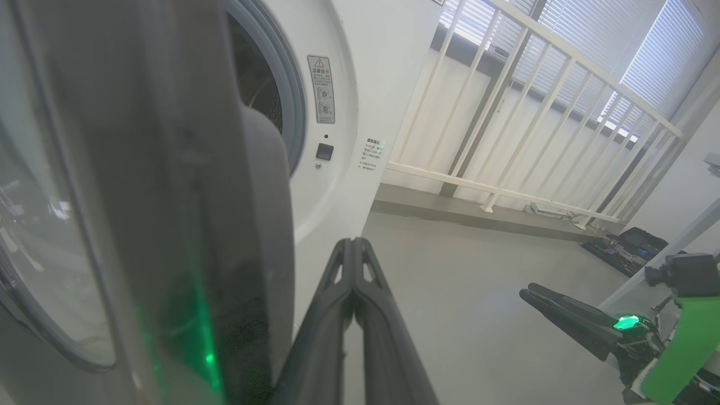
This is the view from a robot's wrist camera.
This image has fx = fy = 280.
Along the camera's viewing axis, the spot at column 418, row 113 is 128.4 cm out.
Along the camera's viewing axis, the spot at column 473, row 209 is 160.5 cm out.
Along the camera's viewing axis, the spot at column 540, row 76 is 135.5 cm out.
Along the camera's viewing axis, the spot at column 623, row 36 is 138.6 cm out.
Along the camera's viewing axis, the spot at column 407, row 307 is 82.5 cm out.
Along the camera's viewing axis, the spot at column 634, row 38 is 140.8 cm out.
